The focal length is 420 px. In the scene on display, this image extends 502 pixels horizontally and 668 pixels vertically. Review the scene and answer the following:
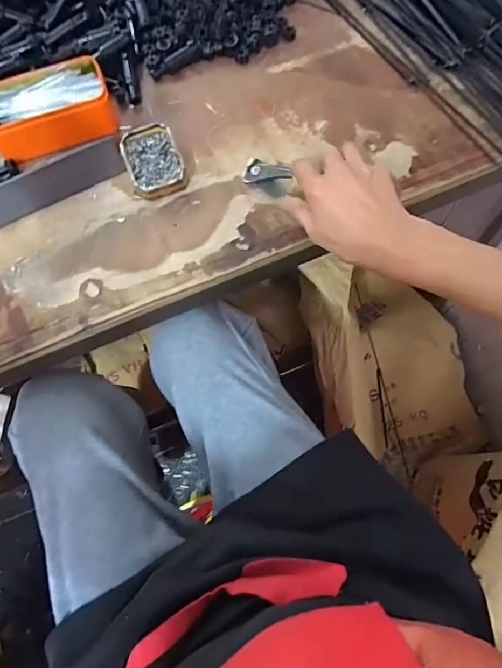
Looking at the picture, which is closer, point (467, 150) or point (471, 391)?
point (467, 150)

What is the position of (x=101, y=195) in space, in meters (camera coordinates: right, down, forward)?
(-0.171, -0.159, 0.486)

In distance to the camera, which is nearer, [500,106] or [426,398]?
[500,106]

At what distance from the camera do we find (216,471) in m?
0.497

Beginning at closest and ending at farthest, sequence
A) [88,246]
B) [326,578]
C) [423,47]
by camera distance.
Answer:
[326,578] → [88,246] → [423,47]

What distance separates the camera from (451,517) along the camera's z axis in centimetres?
82.9

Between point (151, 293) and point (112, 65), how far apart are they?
0.310 meters

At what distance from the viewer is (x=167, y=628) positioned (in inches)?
15.40

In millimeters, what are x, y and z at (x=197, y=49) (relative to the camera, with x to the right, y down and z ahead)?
(-66, -356, 532)

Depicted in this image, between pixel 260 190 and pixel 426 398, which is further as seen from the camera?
pixel 426 398

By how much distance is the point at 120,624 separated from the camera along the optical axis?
1.358 ft

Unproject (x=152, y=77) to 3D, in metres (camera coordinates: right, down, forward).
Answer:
(-0.124, -0.324, 0.536)

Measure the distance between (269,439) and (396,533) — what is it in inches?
6.67

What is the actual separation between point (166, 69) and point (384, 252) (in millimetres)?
392

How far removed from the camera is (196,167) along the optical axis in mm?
492

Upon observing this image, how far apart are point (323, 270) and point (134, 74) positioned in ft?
1.475

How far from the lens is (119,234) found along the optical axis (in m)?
0.469

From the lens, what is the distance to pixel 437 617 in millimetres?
428

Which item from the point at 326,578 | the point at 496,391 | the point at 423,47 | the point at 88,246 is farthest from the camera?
the point at 496,391

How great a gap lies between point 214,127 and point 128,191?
133 millimetres

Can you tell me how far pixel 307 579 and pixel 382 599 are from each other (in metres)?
0.102

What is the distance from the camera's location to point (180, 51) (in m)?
0.531

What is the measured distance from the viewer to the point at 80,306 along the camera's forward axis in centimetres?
44.3
